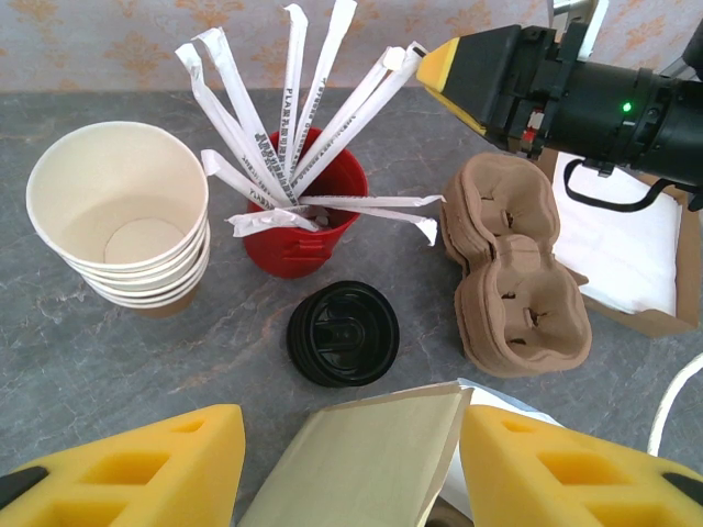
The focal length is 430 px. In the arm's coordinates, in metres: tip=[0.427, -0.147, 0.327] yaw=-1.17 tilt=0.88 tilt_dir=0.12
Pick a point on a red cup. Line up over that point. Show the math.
Red cup: pixel (298, 243)
Where the gripper would land: (240, 435)
Offset right in the image ≈ 0.026 m
Offset up in the image ≈ 0.142 m
Image right, in the arm's axes = (cos(yaw), sin(yaw)) = (cos(-1.17), sin(-1.17)) = (0.390, -0.921)
Image up, in the arm's axes = (-sin(yaw), cos(yaw)) = (0.921, 0.390)
Move = offset right × image right + offset up × image up = 0.026 × (0.390, -0.921) + 0.142 × (0.921, 0.390) = (0.141, 0.031) m
New position = tip + move = (0.427, -0.147) + (0.141, 0.031) = (0.568, -0.116) m
Length of the move = √(0.141² + 0.031²) = 0.144 m
Lined up before moving (within 0.02 m)? 0.144 ≥ 0.02, so no
